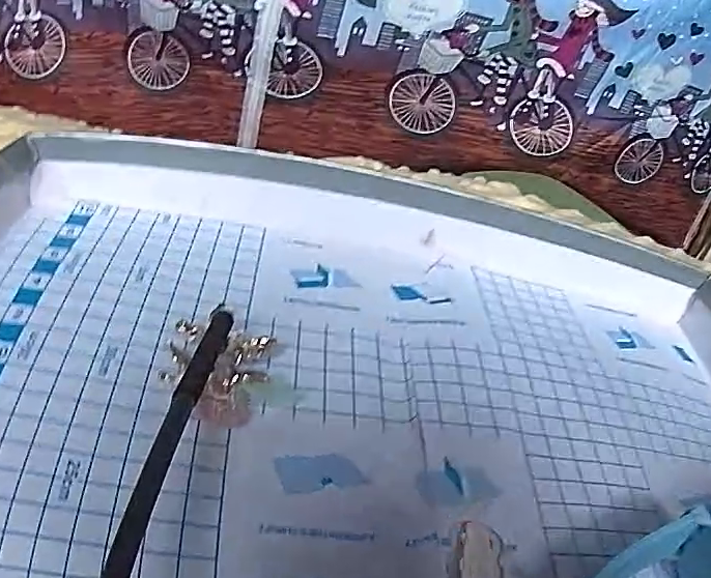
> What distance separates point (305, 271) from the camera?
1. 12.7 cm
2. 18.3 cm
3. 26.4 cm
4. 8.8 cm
3
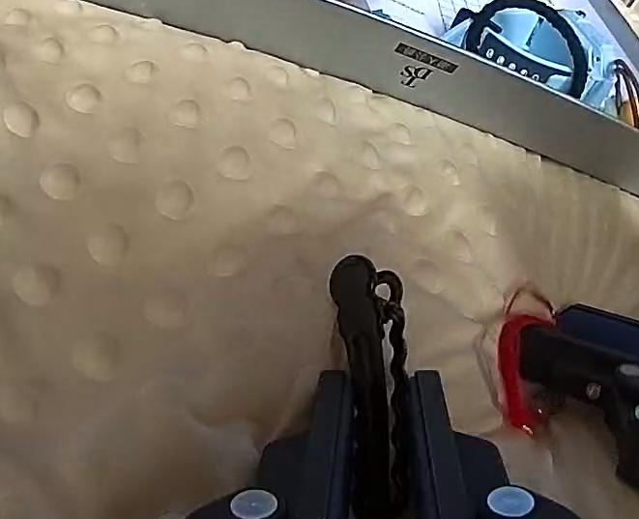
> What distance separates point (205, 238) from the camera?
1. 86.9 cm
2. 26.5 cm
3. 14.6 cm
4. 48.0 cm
3
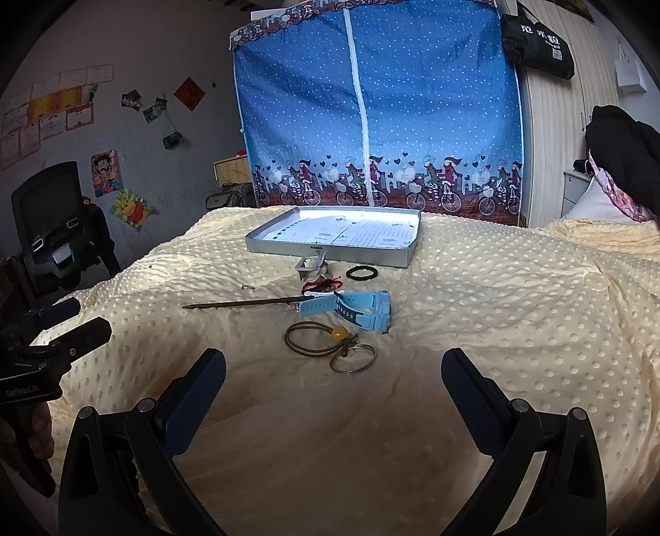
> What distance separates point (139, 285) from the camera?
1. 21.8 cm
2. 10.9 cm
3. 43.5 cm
3
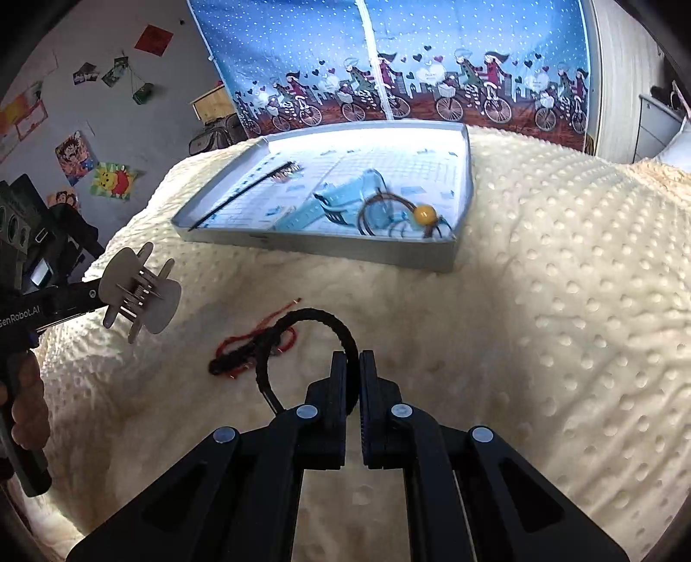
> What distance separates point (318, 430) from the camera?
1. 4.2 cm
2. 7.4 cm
2
